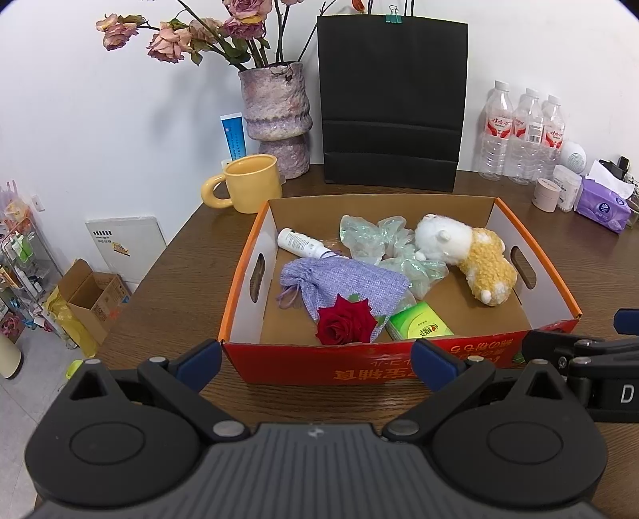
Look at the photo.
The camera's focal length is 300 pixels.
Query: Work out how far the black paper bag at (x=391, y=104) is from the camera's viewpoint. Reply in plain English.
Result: From where the picture was taken, the black paper bag at (x=391, y=104) is about 44.6 centimetres away.
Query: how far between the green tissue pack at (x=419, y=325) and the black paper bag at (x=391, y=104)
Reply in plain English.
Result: Taking depth into account, the green tissue pack at (x=419, y=325) and the black paper bag at (x=391, y=104) are 37.8 centimetres apart.
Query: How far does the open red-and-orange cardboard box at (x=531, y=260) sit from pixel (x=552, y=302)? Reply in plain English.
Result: In the real scene, pixel (x=552, y=302) and the open red-and-orange cardboard box at (x=531, y=260) are separated by 6.2 centimetres, point to point.
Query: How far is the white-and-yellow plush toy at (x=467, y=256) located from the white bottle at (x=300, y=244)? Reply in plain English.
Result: Taking depth into account, the white-and-yellow plush toy at (x=467, y=256) and the white bottle at (x=300, y=244) are 20.8 centimetres apart.
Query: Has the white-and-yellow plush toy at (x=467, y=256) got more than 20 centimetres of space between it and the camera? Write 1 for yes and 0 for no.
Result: 1
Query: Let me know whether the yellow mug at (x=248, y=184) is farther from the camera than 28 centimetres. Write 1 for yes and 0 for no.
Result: 1
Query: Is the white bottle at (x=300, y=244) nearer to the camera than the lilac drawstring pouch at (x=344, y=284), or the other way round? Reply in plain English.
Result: When the lilac drawstring pouch at (x=344, y=284) and the white bottle at (x=300, y=244) are compared by distance to the camera, the closer is the lilac drawstring pouch.
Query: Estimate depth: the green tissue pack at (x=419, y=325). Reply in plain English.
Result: Along the camera's viewing axis, the green tissue pack at (x=419, y=325) is 27.7 centimetres out.
